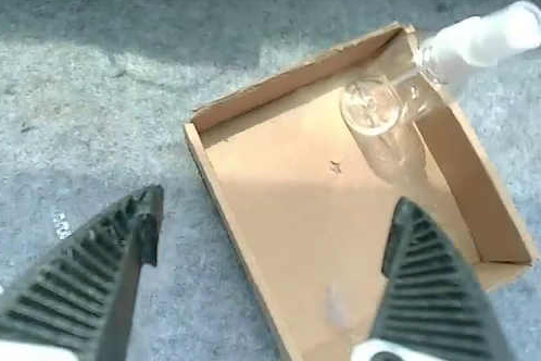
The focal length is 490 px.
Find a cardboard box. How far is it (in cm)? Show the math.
Position in the image: (305, 196)
Edge pixels: (239, 254), (475, 136)
Size in pixels = sqrt((475 - 239)^2 + (254 - 136)^2) = 264 px
True size ≈ 15.5 cm
Distance = focal length * true size / size in pixels = 490 * 15.5 / 264 = 28.8 cm
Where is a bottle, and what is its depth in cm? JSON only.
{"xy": [375, 103], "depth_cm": 33.1}
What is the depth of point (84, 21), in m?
0.335
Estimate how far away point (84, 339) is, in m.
0.081
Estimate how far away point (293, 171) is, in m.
0.318
